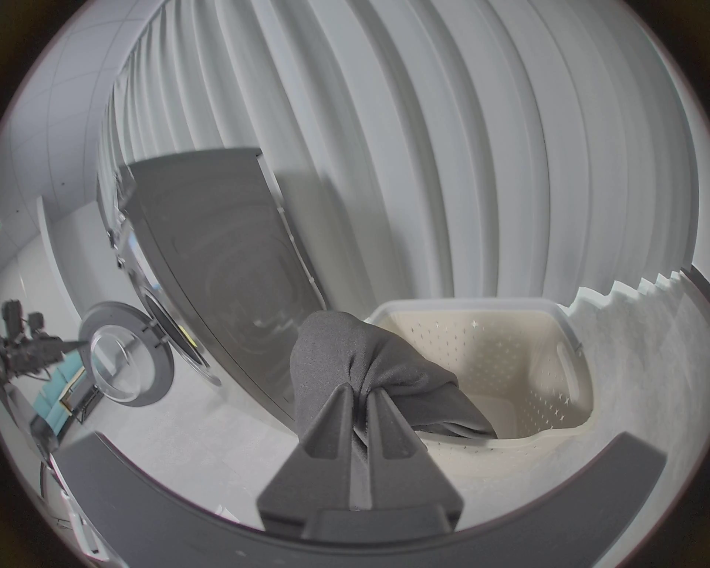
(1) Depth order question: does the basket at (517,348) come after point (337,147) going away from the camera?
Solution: no
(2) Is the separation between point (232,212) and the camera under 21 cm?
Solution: no
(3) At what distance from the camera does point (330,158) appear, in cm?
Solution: 55.3 cm
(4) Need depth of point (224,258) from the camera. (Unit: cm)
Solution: 37.7 cm
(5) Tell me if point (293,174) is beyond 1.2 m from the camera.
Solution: no
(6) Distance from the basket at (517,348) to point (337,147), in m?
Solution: 0.747 m
